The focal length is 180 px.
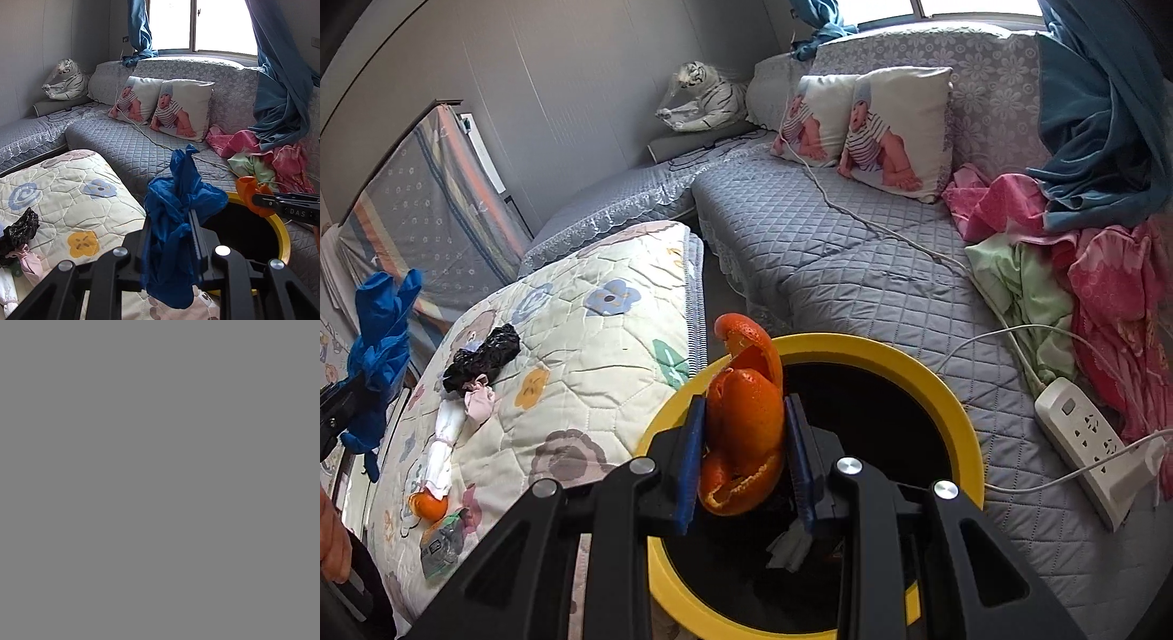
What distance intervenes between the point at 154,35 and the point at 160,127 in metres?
1.426

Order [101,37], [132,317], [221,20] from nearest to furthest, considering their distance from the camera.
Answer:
1. [132,317]
2. [221,20]
3. [101,37]

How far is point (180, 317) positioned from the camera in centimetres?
16.7

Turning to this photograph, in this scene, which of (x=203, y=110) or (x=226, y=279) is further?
(x=203, y=110)

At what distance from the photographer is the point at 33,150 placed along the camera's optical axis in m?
1.135

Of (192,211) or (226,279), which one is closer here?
(226,279)

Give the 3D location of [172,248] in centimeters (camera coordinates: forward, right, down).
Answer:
(9.4, 0.7, 5.0)

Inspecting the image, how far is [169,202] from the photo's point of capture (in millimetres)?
118

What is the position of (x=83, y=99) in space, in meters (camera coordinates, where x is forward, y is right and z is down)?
(1.945, -0.921, -0.727)

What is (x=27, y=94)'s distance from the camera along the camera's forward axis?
1650 millimetres

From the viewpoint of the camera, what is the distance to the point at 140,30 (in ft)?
4.909

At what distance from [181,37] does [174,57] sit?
20.16 inches

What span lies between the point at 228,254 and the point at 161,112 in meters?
1.101

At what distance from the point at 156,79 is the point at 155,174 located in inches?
34.41

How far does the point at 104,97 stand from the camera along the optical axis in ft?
6.013

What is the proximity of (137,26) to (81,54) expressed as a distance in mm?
936

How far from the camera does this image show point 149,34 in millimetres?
1577

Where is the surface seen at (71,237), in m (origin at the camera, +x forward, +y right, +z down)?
(0.284, -0.167, 0.139)

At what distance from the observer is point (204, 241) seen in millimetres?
81

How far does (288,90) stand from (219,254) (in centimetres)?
94.3

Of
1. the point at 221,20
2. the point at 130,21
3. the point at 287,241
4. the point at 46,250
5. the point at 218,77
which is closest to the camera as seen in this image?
the point at 46,250

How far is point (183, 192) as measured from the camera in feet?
0.416

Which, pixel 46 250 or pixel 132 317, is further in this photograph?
pixel 46 250
